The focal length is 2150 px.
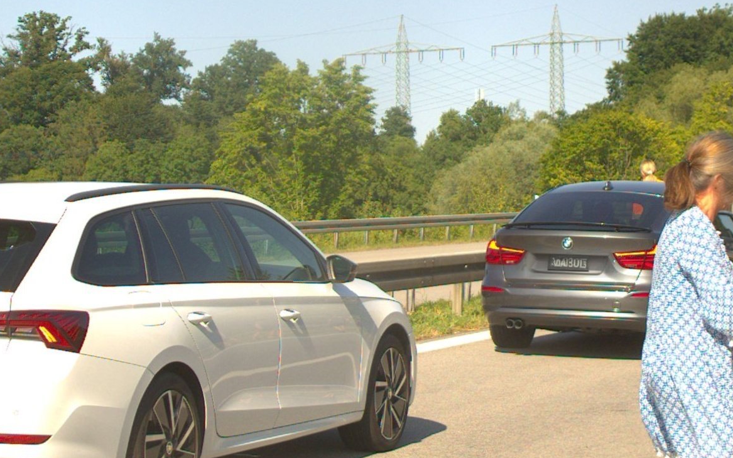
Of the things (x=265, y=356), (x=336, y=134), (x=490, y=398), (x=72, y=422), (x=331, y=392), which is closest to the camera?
(x=72, y=422)

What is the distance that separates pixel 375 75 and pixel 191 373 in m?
67.0

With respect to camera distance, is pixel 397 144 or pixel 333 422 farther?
pixel 397 144

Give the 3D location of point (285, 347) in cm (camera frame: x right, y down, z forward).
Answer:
(-38, 55, 1020)

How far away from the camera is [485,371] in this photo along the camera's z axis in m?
16.7

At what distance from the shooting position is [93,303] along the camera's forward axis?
8.79m

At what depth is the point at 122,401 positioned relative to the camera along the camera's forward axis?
8.80 meters

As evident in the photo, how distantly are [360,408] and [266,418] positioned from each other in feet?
4.04

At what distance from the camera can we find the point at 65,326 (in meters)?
8.68

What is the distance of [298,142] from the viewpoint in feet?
254

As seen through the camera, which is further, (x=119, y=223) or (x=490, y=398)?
(x=490, y=398)

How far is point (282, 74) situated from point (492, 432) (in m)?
63.2

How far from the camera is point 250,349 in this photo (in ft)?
32.4

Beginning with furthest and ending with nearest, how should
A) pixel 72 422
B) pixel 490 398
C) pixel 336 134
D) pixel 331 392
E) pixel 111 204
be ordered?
pixel 336 134 > pixel 490 398 > pixel 331 392 > pixel 111 204 > pixel 72 422

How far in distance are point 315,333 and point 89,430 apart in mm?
2120

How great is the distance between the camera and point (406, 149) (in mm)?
77232

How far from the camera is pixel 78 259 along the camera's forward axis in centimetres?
887

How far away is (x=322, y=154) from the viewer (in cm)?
7579

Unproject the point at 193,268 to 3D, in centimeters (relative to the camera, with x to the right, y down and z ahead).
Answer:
(-78, 18, 963)

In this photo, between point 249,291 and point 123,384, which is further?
point 249,291

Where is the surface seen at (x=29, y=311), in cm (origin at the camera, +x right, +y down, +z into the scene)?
(-134, 33, 851)

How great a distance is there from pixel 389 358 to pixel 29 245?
3.27 metres

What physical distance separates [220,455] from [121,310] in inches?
41.3
